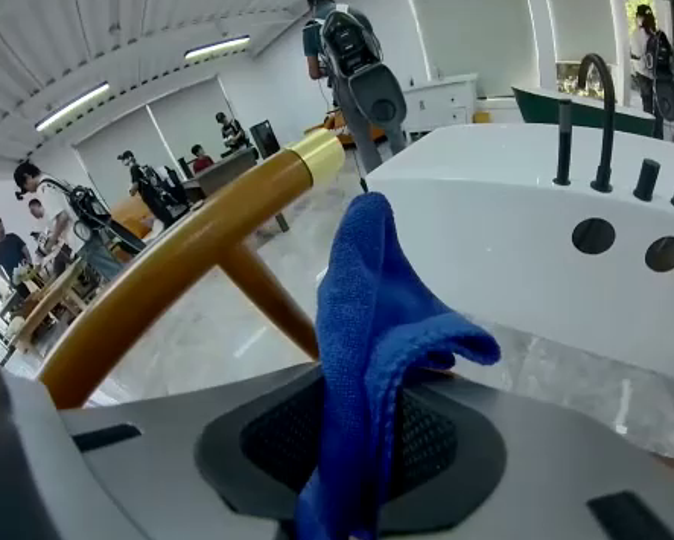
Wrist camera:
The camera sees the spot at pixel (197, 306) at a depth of 1.63 m.
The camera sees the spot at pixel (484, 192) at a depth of 0.50 m.
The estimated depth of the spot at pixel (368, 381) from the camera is 0.09 m.
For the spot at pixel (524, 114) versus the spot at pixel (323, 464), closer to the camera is the spot at pixel (323, 464).
